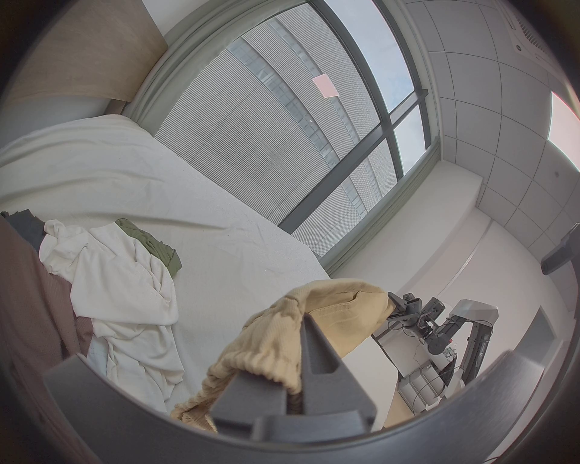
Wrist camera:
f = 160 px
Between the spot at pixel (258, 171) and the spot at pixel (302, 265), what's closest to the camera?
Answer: the spot at pixel (302, 265)
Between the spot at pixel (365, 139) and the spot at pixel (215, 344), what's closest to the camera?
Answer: the spot at pixel (215, 344)
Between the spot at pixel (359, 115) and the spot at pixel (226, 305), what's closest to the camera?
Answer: the spot at pixel (226, 305)
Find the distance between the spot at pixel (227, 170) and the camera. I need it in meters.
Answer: 1.112 m
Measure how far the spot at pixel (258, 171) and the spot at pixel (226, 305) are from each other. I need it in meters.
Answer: 1.117 m
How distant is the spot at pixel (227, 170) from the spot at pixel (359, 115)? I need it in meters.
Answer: 1.346 m
